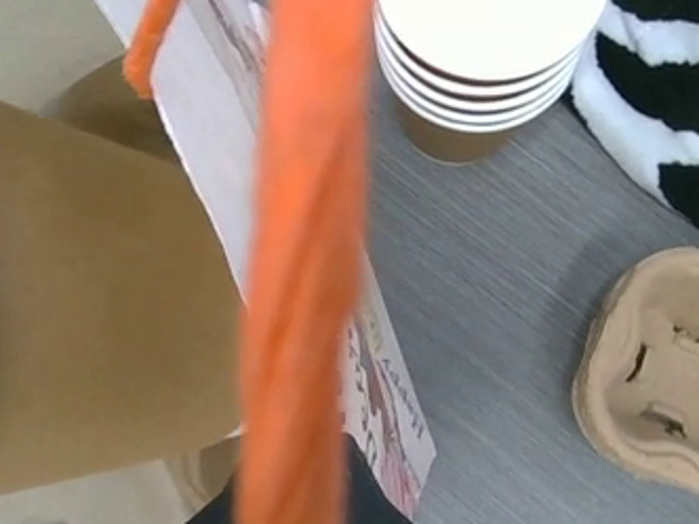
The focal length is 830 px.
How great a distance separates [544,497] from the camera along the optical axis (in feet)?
1.381

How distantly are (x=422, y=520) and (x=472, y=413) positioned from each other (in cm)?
6.2

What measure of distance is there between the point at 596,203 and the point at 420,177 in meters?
0.096

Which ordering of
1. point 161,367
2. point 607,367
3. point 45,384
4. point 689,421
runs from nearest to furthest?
point 45,384 < point 161,367 < point 607,367 < point 689,421

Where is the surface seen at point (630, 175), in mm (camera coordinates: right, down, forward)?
(150, -45, 451)

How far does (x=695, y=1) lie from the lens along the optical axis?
1.347 feet

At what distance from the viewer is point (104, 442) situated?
0.153 m

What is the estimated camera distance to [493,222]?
449mm

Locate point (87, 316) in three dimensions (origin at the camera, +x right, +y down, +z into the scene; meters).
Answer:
(-0.044, 0.009, 0.137)

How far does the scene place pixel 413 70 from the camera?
0.332 metres

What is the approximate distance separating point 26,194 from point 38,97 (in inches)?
14.45

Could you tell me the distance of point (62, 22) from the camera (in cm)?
47.5

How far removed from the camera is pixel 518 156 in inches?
17.95

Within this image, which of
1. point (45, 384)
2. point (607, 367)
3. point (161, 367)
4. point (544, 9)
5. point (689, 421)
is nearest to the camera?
point (45, 384)

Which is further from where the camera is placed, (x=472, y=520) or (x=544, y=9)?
(x=472, y=520)

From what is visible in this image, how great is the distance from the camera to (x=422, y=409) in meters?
0.429

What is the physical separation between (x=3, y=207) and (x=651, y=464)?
0.321 m

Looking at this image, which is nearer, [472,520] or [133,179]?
[133,179]

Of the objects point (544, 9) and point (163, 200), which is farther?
point (544, 9)

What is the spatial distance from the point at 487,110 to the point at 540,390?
0.532ft

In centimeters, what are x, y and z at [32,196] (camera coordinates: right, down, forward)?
(-5.0, -1.0, 13.1)

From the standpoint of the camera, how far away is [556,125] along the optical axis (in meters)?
0.459

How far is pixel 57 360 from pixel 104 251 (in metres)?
0.020
